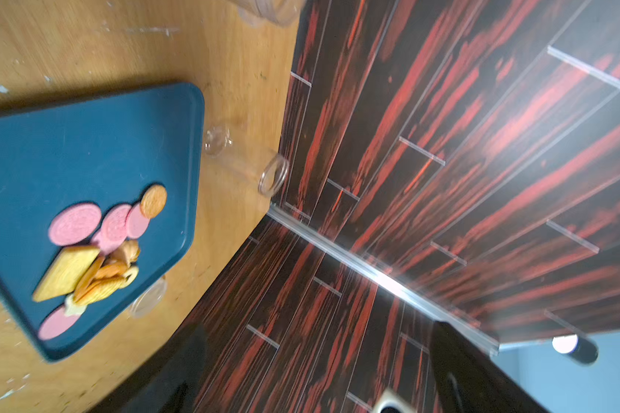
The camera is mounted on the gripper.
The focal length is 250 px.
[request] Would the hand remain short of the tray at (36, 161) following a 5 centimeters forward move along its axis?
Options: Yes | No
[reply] Yes
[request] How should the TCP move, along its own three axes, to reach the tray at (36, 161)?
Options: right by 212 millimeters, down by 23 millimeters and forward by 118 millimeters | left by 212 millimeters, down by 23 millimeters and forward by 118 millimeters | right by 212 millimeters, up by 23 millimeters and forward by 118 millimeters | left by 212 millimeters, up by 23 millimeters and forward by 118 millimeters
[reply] left by 212 millimeters, up by 23 millimeters and forward by 118 millimeters
